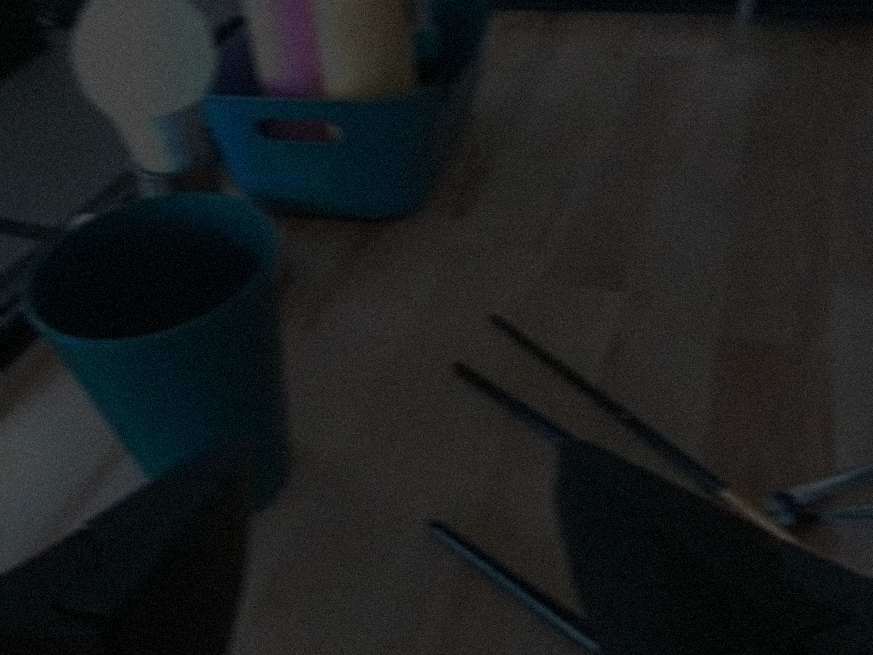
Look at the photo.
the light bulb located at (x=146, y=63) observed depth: 29.7 cm
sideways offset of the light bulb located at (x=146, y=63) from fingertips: left 9.1 cm
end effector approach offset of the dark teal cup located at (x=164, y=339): 10.2 cm
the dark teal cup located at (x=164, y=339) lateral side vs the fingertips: left
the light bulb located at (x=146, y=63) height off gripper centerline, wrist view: up 6.4 cm
